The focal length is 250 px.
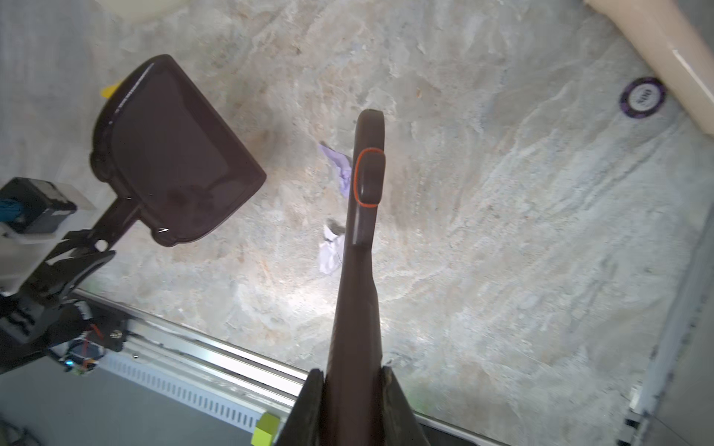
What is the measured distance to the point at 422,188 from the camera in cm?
33.5

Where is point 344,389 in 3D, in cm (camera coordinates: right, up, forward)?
(0.0, -4.3, 7.8)

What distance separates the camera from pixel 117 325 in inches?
17.74

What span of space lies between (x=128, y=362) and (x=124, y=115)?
1.381 ft

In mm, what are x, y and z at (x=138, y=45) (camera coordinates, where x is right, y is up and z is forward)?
(-327, 295, 401)

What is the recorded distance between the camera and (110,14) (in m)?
0.406

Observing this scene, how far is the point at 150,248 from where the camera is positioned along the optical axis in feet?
1.424

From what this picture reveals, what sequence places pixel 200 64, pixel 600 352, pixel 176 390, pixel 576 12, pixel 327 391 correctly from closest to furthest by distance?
pixel 327 391 → pixel 576 12 → pixel 600 352 → pixel 200 64 → pixel 176 390

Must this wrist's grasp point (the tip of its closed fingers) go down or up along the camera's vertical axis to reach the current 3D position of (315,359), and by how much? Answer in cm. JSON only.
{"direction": "down", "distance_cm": 12.1}

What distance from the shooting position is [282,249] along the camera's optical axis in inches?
15.11

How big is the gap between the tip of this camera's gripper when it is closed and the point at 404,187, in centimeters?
28.4

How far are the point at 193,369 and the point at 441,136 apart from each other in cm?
52.5

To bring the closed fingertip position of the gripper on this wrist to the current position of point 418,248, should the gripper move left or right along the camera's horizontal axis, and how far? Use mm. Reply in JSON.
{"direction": "right", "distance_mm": 103}

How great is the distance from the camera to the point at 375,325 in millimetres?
104

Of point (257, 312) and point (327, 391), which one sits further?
point (257, 312)

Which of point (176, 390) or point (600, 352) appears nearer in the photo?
point (600, 352)

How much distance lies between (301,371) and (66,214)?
1.092 ft

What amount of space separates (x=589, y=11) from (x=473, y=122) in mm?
152

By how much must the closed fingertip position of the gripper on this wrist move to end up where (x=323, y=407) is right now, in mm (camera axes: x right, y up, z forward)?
(-5, 3, -17)

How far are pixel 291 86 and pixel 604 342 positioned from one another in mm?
513

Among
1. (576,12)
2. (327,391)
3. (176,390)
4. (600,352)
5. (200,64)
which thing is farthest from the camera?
(176,390)

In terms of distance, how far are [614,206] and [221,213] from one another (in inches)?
18.15

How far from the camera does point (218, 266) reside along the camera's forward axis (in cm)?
41.0

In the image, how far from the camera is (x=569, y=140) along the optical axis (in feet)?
0.969

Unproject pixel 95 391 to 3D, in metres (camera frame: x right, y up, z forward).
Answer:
(-0.487, -0.274, 0.488)

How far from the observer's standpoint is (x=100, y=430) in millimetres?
494

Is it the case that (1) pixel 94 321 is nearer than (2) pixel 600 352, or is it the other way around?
(2) pixel 600 352
